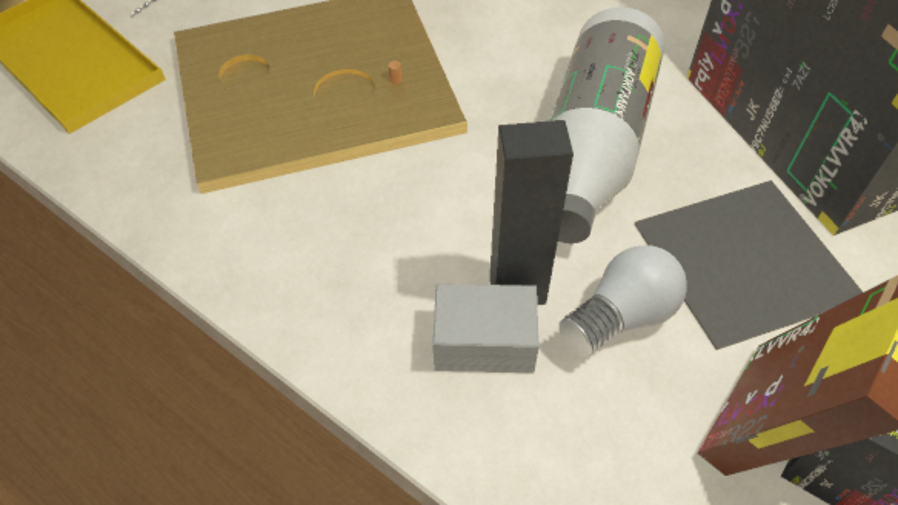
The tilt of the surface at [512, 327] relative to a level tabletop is 0 degrees.
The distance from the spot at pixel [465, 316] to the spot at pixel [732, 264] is 7.0 inches.
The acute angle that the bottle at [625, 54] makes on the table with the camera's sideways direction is 72 degrees.
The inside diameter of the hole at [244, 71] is 1.5 inches.
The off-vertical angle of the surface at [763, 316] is 90 degrees.
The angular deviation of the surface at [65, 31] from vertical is 90 degrees.
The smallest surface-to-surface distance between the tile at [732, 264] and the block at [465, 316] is 3.6 inches.
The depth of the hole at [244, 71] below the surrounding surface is 0.2 inches.
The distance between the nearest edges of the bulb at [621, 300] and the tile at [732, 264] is 0.5 inches.
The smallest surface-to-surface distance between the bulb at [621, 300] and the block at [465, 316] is 0.5 inches.
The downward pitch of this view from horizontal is 52 degrees.
